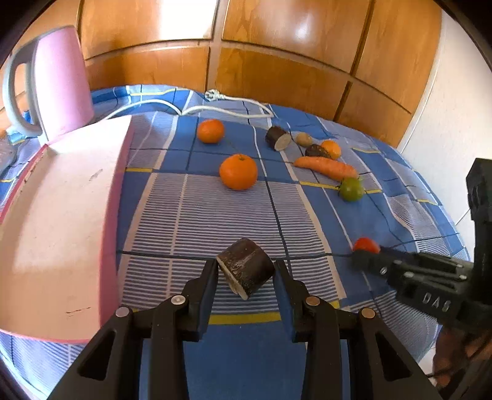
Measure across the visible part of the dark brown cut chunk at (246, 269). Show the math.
Physical size ≈ 3.0 cm
Edge pixels: (226, 248), (262, 286)
Size in pixels = √((262 − 226)² + (286 − 248)²) = 52 px
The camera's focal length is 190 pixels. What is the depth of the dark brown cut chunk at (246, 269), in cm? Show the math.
Distance = focal length × physical size ÷ size in pixels = 190 × 3.0 ÷ 52 = 11.0 cm
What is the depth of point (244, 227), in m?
0.164
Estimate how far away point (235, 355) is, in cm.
9.3
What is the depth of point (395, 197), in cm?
26.3
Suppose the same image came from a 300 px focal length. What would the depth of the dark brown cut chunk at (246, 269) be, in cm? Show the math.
Distance = focal length × physical size ÷ size in pixels = 300 × 3.0 ÷ 52 = 17.3 cm
